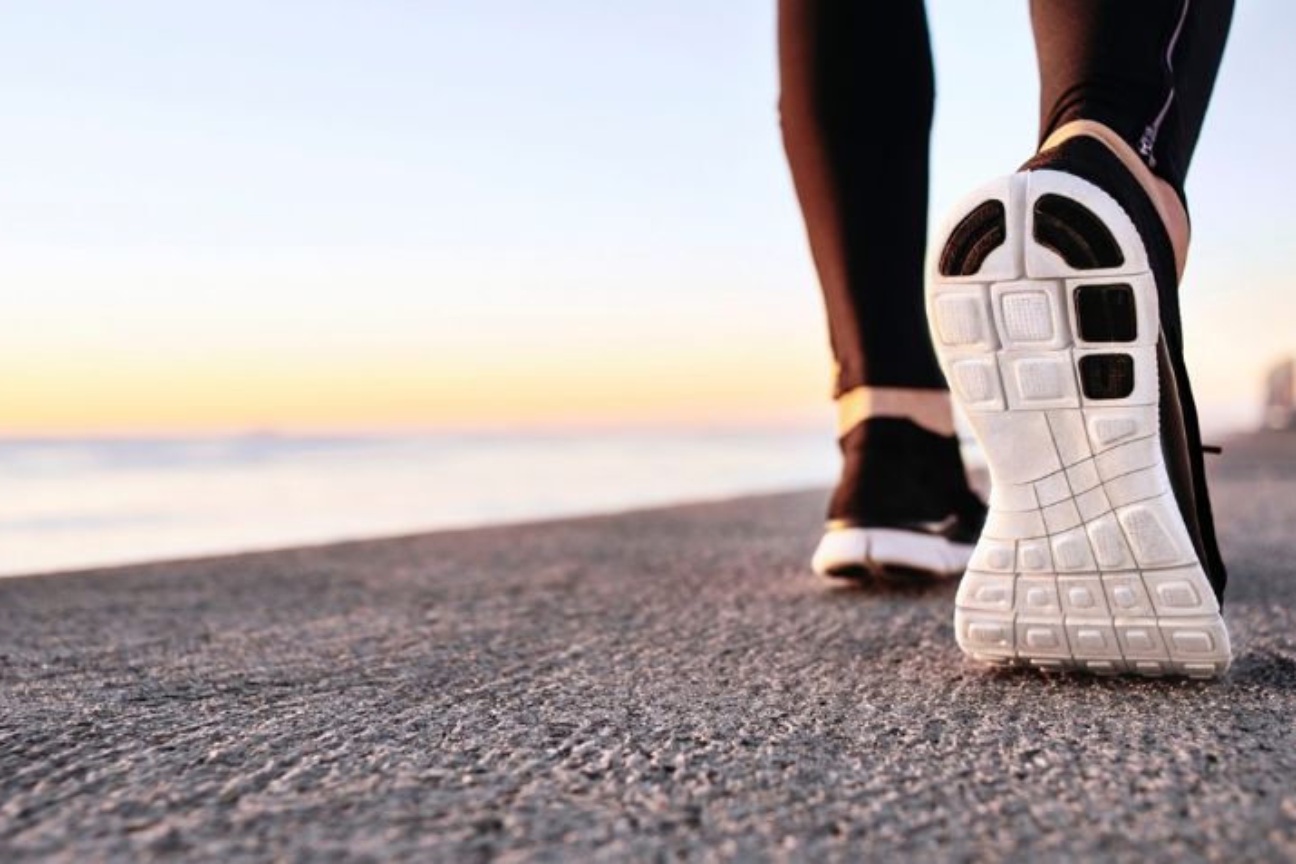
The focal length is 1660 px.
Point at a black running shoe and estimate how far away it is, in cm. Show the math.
Position in the image: (1077, 424)
Opposite edges: (1037, 156), (1113, 671)
Size in the image = sqrt((1113 - 1037)^2 + (671 - 156)^2) = 521 px
Real size ≈ 24.0 cm
Distance = focal length * real size / size in the image = 1660 * 24.0 / 521 = 76.5 cm
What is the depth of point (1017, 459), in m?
0.784
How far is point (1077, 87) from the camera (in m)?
0.826
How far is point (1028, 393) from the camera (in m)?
0.774
